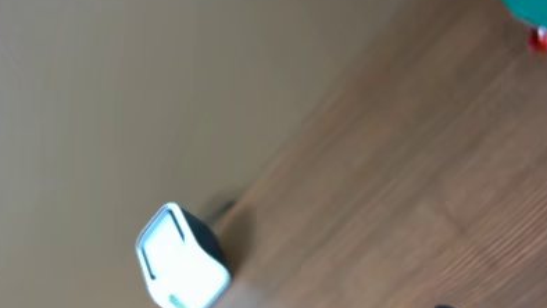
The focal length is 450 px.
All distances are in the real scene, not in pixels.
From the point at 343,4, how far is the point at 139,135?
30.9 centimetres

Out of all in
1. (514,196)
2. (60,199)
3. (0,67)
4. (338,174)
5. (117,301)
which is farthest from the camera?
(117,301)

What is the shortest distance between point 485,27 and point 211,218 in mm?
405

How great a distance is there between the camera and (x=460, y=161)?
0.353m

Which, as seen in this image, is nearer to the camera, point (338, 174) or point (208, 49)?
point (338, 174)

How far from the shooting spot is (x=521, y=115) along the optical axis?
0.336 metres

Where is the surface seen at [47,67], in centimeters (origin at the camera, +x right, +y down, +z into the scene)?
(-28.5, -11.0, 53.7)

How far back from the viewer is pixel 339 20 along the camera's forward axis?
58.2cm

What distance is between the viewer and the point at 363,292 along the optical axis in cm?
34.8

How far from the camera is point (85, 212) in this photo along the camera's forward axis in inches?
23.97

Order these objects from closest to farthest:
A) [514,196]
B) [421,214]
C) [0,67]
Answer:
1. [514,196]
2. [421,214]
3. [0,67]

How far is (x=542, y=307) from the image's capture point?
0.247 meters

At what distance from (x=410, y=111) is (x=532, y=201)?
0.170 metres

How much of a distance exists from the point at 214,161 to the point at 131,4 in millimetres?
229

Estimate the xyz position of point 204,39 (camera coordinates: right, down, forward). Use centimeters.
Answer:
(-8.7, -14.4, 56.1)

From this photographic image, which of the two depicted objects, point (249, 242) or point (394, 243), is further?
point (249, 242)

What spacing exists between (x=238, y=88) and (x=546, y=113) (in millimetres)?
353

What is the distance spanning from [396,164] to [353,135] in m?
0.094

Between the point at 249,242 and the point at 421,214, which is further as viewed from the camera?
the point at 249,242

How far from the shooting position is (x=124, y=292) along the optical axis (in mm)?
660

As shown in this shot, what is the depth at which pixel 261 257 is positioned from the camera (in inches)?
19.43

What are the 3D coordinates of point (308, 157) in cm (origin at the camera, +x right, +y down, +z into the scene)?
(4.0, 0.4, 54.8)

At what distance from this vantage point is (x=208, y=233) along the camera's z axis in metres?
0.565
